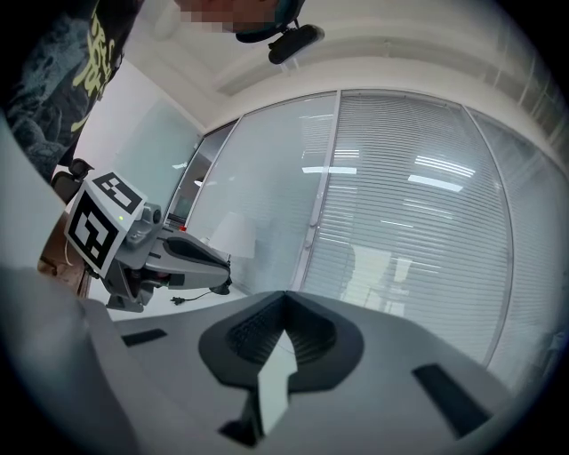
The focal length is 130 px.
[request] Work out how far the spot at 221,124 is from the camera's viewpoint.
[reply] Estimated at 59.7 in.
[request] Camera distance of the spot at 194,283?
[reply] It's 4.9 in away.
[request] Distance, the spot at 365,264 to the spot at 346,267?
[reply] Just about 2.9 in.
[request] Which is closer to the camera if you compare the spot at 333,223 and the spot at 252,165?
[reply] The nearer one is the spot at 333,223.
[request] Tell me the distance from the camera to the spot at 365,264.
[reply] Approximately 17.4 in.
